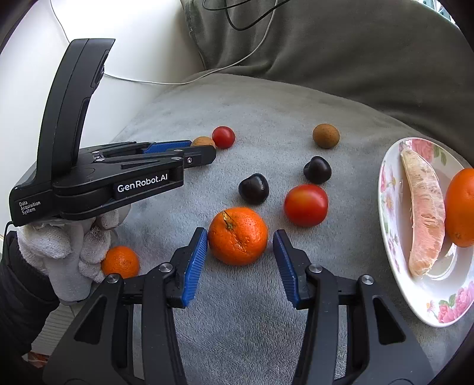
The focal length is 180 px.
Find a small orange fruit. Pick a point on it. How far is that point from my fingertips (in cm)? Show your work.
Where the fingertips would meet: at (240, 237), depth ~ 12.9 cm
Small orange fruit: at (237, 235), depth ~ 11.2 cm
Forward = object depth - fingertip depth = 11.2 - 12.9 = -1.7 cm
Right of the fingertips ~ -0.2 cm
Down from the fingertips ~ -0.6 cm
Total distance = sqrt(forward**2 + right**2 + down**2) = sqrt((-1.7)**2 + (-0.2)**2 + (-0.6)**2) = 1.8 cm
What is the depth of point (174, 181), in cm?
10.8
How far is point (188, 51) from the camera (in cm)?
32.3
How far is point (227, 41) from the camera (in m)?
0.28
